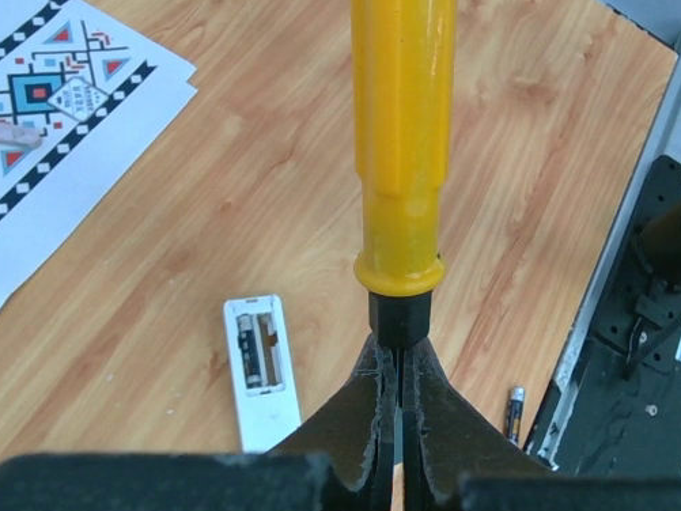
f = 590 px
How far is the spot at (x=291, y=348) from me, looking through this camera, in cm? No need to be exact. ~39 centimetres
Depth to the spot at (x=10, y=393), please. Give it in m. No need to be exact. ~0.35 metres
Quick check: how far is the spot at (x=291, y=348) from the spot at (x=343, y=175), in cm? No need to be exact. ~14 centimetres
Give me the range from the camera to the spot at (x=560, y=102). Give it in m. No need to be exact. ~0.52 metres
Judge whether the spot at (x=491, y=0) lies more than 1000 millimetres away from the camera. Nope
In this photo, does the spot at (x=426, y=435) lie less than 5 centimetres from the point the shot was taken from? Nope
